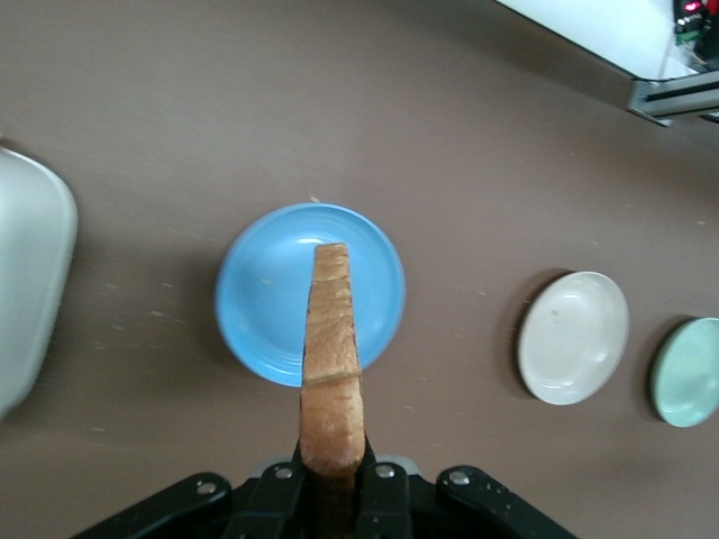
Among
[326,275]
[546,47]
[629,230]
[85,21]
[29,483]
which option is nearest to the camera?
[326,275]

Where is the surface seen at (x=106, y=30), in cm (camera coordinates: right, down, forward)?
(-21.9, -20.8, 36.8)

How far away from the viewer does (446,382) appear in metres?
0.574

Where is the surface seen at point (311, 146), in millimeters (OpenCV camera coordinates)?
(-53, -133, 451)

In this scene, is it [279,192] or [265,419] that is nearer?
[279,192]

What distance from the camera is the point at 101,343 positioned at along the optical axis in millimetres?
412

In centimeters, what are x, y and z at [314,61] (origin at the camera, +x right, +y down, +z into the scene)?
(-5.0, -21.4, 43.5)

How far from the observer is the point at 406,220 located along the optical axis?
508 millimetres

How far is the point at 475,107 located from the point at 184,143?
32.7cm

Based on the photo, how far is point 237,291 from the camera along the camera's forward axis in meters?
0.438

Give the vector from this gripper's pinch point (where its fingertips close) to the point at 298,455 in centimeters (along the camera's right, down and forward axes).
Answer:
(-0.9, -0.9, -3.6)

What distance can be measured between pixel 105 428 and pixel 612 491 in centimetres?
79.5

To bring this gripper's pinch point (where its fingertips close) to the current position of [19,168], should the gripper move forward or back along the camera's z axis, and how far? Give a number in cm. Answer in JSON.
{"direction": "forward", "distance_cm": 13.4}

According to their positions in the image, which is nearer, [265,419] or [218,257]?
[218,257]

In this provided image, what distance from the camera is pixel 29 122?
14.18 inches

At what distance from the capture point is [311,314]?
0.483ft

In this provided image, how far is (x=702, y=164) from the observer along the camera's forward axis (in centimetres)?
67.8

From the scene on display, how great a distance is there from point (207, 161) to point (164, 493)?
1.193 feet

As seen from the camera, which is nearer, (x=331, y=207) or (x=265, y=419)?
(x=331, y=207)

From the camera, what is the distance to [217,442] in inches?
18.61

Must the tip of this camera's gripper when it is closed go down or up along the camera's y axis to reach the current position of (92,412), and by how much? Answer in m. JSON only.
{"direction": "down", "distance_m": 0.072}

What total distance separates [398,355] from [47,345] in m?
0.363

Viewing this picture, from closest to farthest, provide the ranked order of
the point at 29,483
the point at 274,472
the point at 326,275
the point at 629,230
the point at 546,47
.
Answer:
the point at 274,472
the point at 326,275
the point at 29,483
the point at 546,47
the point at 629,230

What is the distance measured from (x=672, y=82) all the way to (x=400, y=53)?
1.255 ft

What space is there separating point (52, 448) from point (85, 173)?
10.36 inches

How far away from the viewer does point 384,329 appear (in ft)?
1.633

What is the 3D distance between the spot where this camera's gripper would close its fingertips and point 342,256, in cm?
7.4
